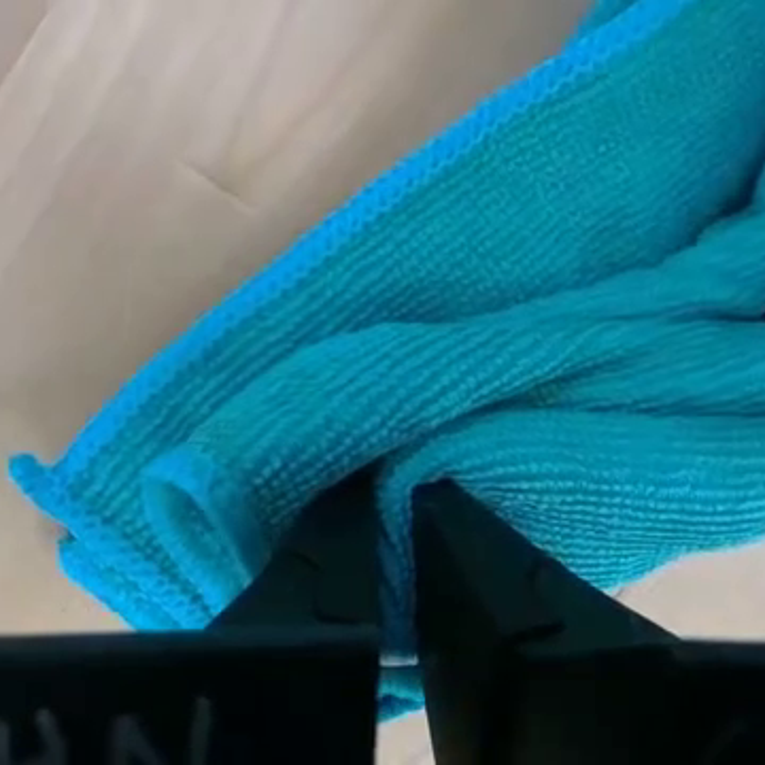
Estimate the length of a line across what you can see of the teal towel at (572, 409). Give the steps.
Real size: about 8.5 cm
Endpoints: (389, 172), (684, 554)
Size in pixels = sqrt((684 - 389)^2 + (554 - 172)^2) = 483 px
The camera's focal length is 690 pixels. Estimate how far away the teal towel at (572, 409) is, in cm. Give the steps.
Distance from the camera = focal length * real size / size in pixels = 690 * 8.5 / 483 = 12.1 cm
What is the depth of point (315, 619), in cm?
6.1
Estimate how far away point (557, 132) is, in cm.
11.3
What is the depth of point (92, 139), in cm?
10.0
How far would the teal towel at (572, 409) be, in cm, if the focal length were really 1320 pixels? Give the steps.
Distance from the camera = focal length * real size / size in pixels = 1320 * 8.5 / 483 = 23.2 cm
